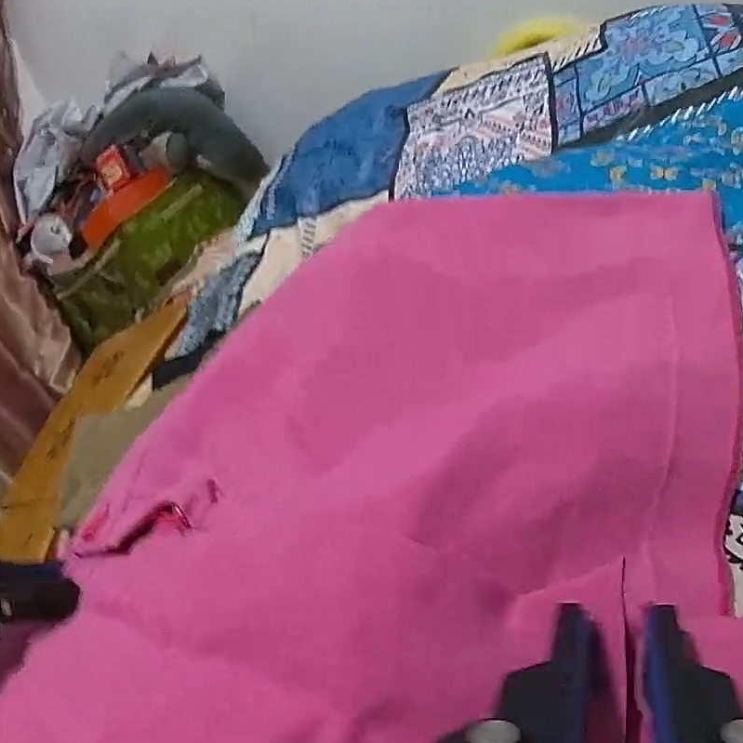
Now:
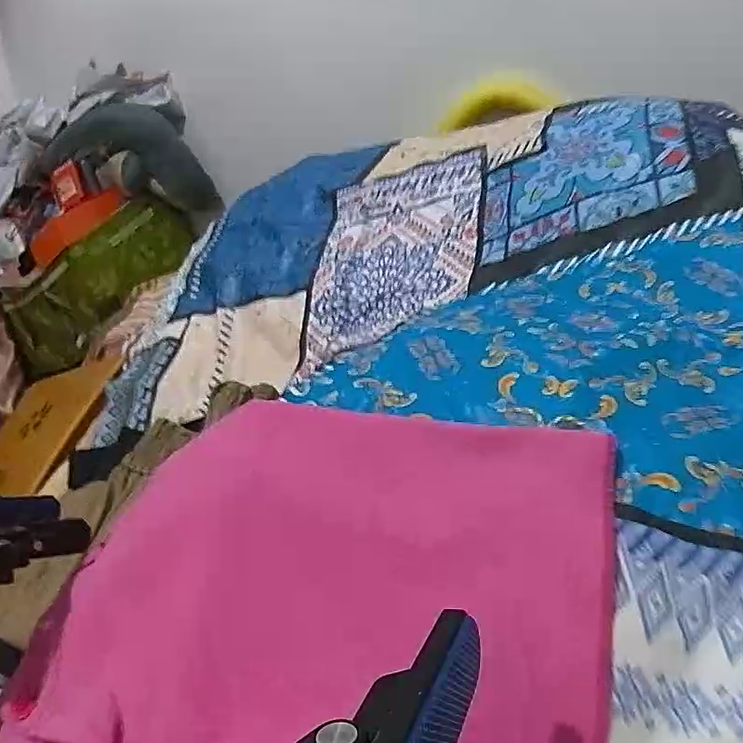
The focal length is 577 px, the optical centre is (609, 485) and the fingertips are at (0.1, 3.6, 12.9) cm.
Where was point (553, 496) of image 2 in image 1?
[670, 238]
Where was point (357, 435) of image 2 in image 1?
[481, 215]
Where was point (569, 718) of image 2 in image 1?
[715, 395]
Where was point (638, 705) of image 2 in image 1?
out of view
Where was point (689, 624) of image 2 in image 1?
out of view
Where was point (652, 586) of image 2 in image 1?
out of view
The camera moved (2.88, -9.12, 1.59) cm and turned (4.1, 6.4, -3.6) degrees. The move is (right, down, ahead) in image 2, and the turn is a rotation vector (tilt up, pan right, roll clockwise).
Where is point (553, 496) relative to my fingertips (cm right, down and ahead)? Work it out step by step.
Same point in image 1: (670, 238)
Lens distortion: too large to triangulate
Depth ≈ 21.9 cm
Right of the camera = (x - centre x) × depth / focal length = (553 - 609) × 21.9 / 577 = -2.1 cm
Down from the camera = (y - centre y) × depth / focal length = (496 - 485) × 21.9 / 577 = 0.4 cm
Offset = (right, down, depth) - fingertips = (-2.1, 0.4, 21.9) - (0.1, 3.6, 12.9) = (-2.2, -3.2, 9.0) cm
Between the fingers? no
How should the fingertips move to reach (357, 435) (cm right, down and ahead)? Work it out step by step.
Same point in image 1: (481, 215)
Lens distortion: too large to triangulate
Depth ≈ 22.4 cm
Right of the camera ≈ -10.5 cm
Down from the camera ≈ -2.1 cm
Offset = (right, down, depth) - fingertips = (-10.5, -2.1, 22.4) - (0.1, 3.6, 12.9) = (-10.6, -5.7, 9.5) cm
Between the fingers? no
